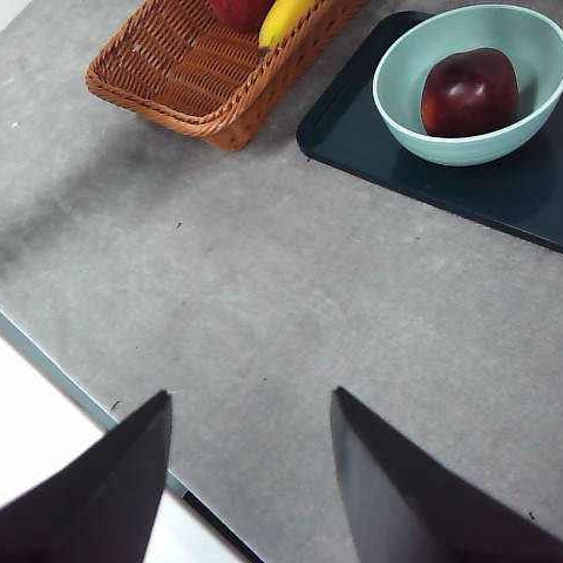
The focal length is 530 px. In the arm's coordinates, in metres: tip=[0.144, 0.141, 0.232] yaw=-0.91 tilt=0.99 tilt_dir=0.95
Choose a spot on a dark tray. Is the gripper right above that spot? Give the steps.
Dark tray: pixel (548, 194)
Where the gripper would land: (399, 528)
Gap right in the picture: about 0.123 m
Gap up in the picture: about 0.193 m
Picture right, in the arm's axes = (cos(yaw), sin(yaw)) = (cos(-0.91), sin(-0.91)) = (0.614, -0.790)
Picture up, in the arm's axes = (-sin(yaw), cos(yaw)) = (0.790, 0.614)
Move = gap right * picture right + gap up * picture up = 0.123 * (0.614, -0.790) + 0.193 * (0.790, 0.614) = (0.228, 0.021) m
New position = tip + move = (0.144, 0.141) + (0.228, 0.021) = (0.372, 0.162) m
Length of the move = sqrt(0.228^2 + 0.021^2) = 0.229 m
Lined up (within 0.02 m)? 0.229 >= 0.02, so no
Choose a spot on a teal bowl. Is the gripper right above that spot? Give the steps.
Teal bowl: pixel (535, 43)
Where the gripper would land: (399, 528)
Gap right in the picture: about 0.136 m
Gap up in the picture: about 0.279 m
Picture right, in the arm's axes = (cos(yaw), sin(yaw)) = (cos(-0.91), sin(-0.91)) = (0.614, -0.790)
Picture up, in the arm's axes = (-sin(yaw), cos(yaw)) = (0.790, 0.614)
Move = gap right * picture right + gap up * picture up = 0.136 * (0.614, -0.790) + 0.279 * (0.790, 0.614) = (0.304, 0.064) m
New position = tip + move = (0.144, 0.141) + (0.304, 0.064) = (0.448, 0.205) m
Length of the move = sqrt(0.304^2 + 0.064^2) = 0.311 m
Lined up (within 0.02 m)? 0.311 >= 0.02, so no
